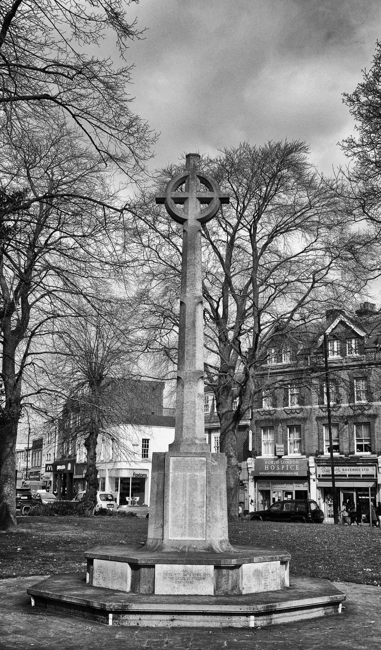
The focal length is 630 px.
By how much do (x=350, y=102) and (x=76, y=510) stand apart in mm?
26568

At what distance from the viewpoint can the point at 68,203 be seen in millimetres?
10531

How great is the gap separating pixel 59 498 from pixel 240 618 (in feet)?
226

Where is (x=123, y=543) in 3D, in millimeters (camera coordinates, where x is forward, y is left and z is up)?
(16172, 1700, -5558)

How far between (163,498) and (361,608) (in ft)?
9.95

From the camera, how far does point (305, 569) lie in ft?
41.0

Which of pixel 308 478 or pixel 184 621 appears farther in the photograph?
pixel 308 478

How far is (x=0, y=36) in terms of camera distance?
309 inches

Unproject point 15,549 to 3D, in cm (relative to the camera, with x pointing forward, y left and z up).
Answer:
(1519, 420, -537)

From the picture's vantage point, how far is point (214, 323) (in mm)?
28953

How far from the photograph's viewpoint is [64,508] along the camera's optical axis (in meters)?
34.8

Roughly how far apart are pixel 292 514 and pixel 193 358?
95.0 feet

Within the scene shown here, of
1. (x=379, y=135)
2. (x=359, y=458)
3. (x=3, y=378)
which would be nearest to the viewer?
(x=379, y=135)

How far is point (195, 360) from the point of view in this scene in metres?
9.84

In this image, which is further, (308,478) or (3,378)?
(308,478)

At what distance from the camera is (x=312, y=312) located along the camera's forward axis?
2761cm

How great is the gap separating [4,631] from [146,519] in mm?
26846

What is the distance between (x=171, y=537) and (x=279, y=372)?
3959 cm

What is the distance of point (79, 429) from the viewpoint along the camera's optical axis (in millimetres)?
33719

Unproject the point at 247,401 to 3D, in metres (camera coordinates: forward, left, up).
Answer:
(27.38, -2.45, -3.30)

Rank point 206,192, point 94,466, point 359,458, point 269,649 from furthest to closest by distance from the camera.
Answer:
point 359,458
point 94,466
point 206,192
point 269,649

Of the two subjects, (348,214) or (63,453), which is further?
(63,453)

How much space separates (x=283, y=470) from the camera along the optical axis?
46.8 m
